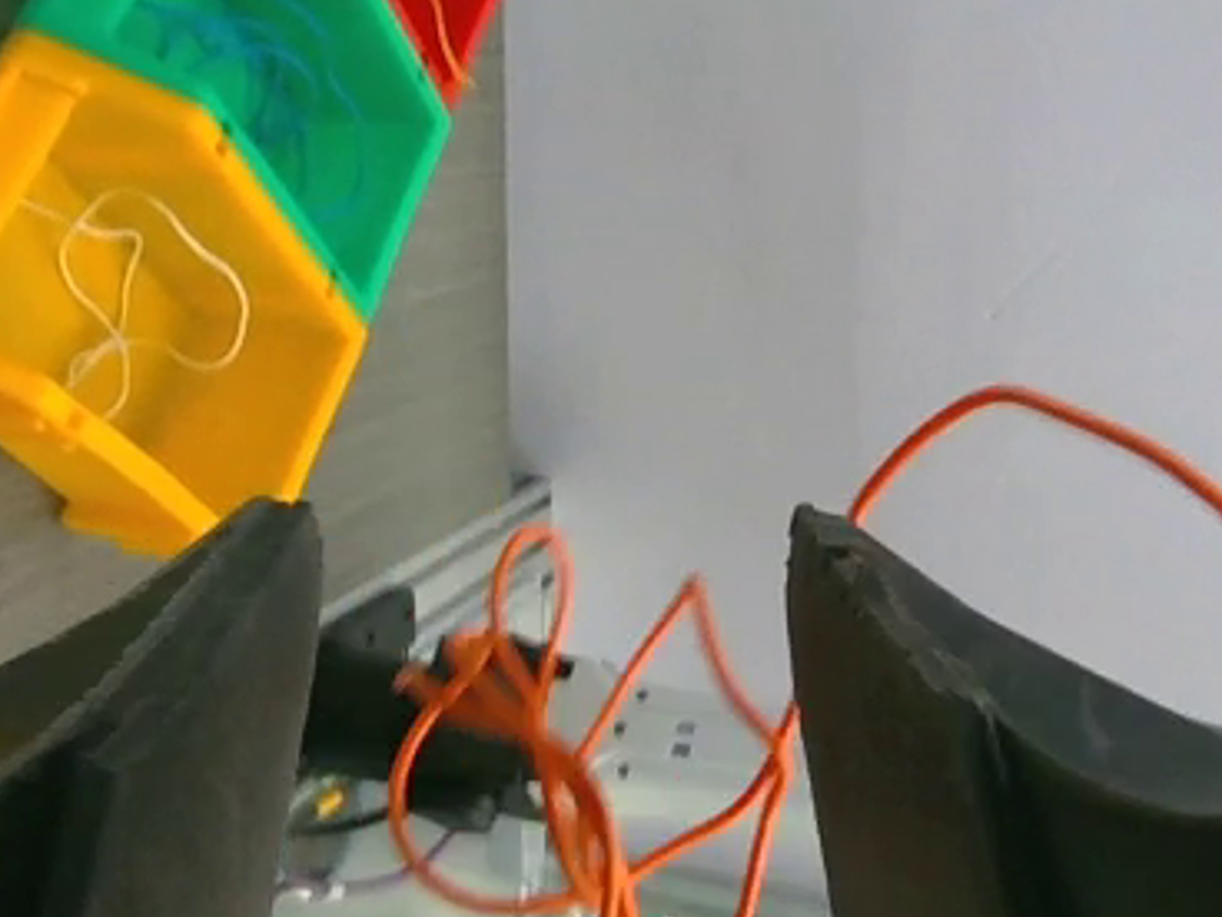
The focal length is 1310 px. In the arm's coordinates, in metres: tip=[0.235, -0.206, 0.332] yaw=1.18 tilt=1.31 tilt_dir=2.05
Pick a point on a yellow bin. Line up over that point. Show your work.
Yellow bin: pixel (61, 287)
Going straight down, the gripper lands: left of the image
Error right in the image ≈ 0.251 m
Error up in the image ≈ 0.030 m
Image right, in the arm's axes = (cos(yaw), sin(yaw)) = (cos(1.18), sin(1.18)) = (0.381, 0.925)
Image up, in the arm's axes = (-sin(yaw), cos(yaw)) = (-0.925, 0.381)
Move = error right * image right + error up * image up = 0.251 * (0.381, 0.925) + 0.030 * (-0.925, 0.381) = (0.068, 0.244) m
Goal = tip + move = (0.235, -0.206) + (0.068, 0.244) = (0.303, 0.038) m
Length of the move = sqrt(0.068^2 + 0.244^2) = 0.253 m
Already lined up (within 0.02 m)? 0.253 >= 0.02, so no
